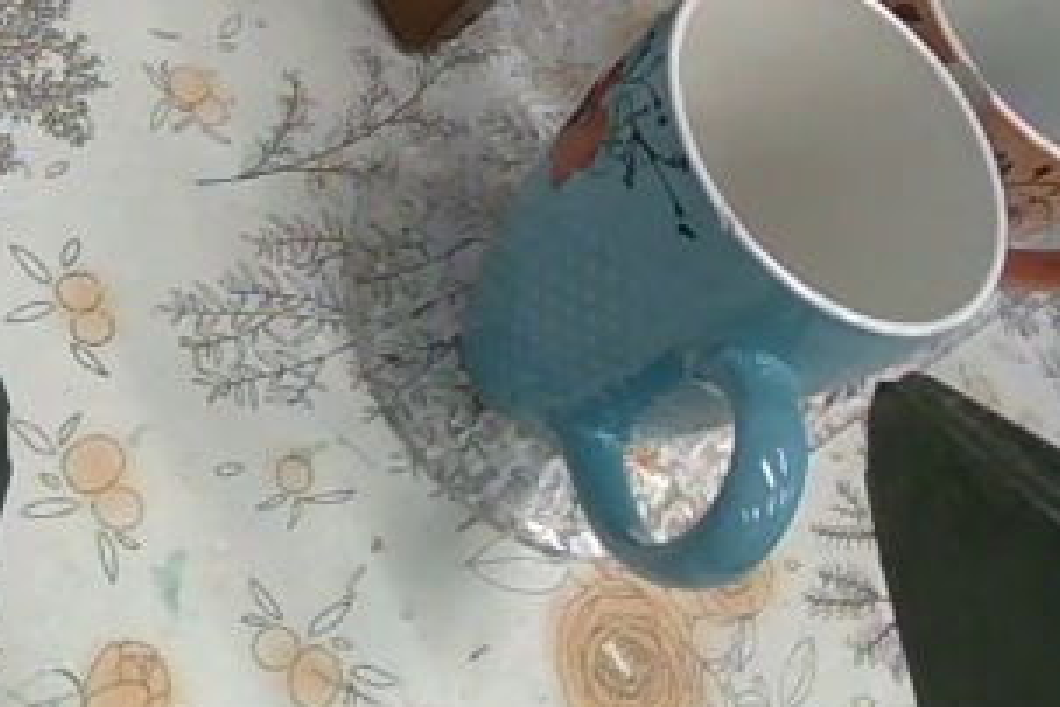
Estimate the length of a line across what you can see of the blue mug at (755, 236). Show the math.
True span ≈ 11.3 cm
Edges: (563, 455), (921, 47)
Span in pixels = √((921 − 563)² + (455 − 47)²) = 543 px
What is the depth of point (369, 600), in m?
0.314
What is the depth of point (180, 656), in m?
0.289
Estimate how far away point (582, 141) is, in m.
0.291
